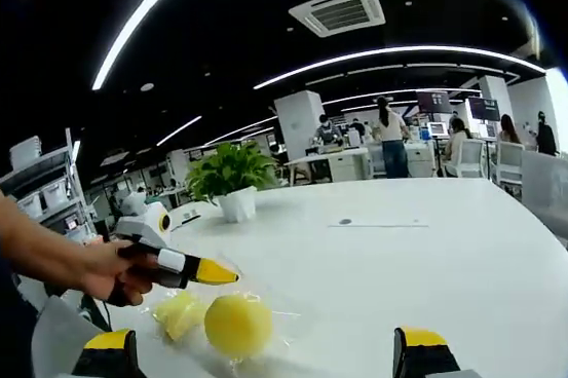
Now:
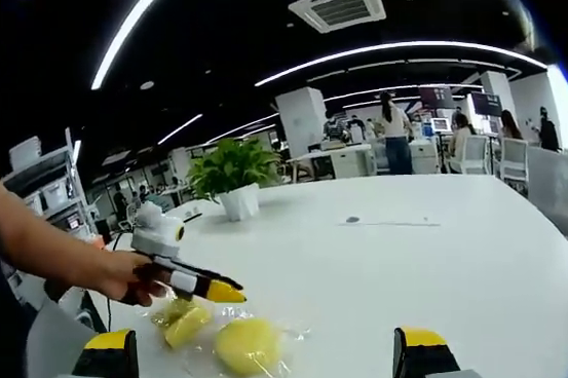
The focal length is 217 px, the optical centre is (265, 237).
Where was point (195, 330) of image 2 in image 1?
[195, 325]
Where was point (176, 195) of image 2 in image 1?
[173, 197]
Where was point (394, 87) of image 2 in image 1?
[392, 91]
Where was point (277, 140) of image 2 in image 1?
[275, 143]
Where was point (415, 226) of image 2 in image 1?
[408, 227]
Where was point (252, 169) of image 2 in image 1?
[249, 174]
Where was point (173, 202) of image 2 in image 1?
[170, 204]
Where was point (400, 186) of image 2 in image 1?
[395, 189]
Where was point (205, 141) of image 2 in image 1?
[204, 143]
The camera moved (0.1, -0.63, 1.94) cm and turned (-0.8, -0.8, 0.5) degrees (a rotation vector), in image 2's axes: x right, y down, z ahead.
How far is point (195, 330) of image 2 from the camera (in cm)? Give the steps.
Match in image 1: (195, 325)
Lens distortion: too large to triangulate
Depth by eye: about 32.4 cm
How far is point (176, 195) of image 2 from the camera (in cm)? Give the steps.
Match in image 1: (173, 197)
Lens distortion: too large to triangulate
Depth by eye: about 573.5 cm
